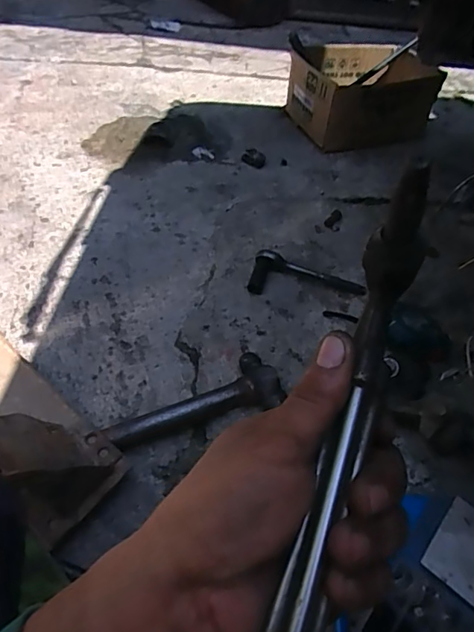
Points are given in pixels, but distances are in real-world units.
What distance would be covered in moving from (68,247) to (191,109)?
0.71m

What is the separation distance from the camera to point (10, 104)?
55.94 inches

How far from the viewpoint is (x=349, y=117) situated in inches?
51.09

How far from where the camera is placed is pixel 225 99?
60.68 inches

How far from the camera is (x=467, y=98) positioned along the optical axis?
1.75 meters

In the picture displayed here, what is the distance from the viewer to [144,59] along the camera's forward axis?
1720mm

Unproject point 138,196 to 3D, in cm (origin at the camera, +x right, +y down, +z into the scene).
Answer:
(-22.8, -27.8, 111.9)

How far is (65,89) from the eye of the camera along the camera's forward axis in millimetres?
1502

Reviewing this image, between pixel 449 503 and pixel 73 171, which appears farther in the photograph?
pixel 73 171

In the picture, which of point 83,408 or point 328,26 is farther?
point 328,26

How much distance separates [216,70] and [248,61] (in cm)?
16.9

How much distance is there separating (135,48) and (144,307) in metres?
1.36

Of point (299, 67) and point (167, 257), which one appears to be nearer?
point (167, 257)

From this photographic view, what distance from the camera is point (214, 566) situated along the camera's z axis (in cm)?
17.5

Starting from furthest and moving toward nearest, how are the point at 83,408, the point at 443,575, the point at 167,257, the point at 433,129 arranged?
the point at 433,129 → the point at 167,257 → the point at 83,408 → the point at 443,575

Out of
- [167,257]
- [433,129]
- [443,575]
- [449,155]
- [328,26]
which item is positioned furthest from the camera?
[328,26]

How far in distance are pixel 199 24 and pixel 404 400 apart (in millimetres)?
2025

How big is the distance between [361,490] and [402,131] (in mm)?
1404

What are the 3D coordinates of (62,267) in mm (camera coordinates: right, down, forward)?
(-339, -93, 935)

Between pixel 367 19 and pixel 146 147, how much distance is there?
157.8 centimetres

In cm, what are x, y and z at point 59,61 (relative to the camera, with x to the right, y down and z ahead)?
(-61.3, -88.1, 166.8)

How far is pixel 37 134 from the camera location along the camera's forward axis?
1303 millimetres

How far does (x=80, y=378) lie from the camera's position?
0.76 meters
